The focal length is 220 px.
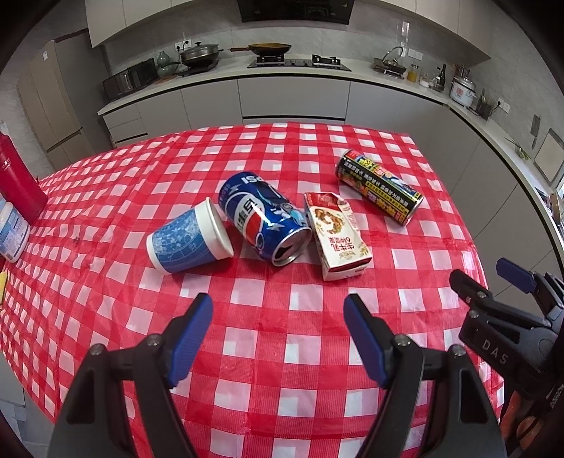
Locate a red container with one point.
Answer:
(16, 183)

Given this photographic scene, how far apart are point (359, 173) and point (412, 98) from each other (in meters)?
1.520

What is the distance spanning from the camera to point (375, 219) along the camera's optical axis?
0.888 ft

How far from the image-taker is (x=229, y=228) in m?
0.269

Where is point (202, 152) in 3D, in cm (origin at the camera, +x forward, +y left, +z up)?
(38.1, 14.3, 17.3)

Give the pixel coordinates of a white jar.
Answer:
(12, 233)

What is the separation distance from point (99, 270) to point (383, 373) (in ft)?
1.114

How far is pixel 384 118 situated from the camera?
1.272 meters

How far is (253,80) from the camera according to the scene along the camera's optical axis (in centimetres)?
113.4

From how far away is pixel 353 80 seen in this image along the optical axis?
1.081 m

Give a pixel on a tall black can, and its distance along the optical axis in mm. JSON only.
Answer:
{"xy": [379, 190], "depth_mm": 254}

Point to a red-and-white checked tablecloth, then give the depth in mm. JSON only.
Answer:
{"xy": [282, 352], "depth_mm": 184}

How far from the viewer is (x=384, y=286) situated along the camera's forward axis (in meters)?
0.217

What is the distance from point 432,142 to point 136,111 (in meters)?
2.495

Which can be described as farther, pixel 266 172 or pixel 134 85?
pixel 134 85

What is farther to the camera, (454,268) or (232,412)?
(454,268)

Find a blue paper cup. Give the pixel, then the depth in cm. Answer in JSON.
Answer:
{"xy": [189, 243], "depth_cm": 19.8}

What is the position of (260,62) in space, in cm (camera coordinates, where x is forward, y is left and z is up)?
(116.3, 10.5, 128.3)

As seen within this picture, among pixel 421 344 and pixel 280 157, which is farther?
pixel 280 157

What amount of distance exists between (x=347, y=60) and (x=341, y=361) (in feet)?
6.964

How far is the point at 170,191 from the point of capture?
1.045ft

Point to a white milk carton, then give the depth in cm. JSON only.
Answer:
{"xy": [337, 236], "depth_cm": 22.5}

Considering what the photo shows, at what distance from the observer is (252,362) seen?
179 millimetres
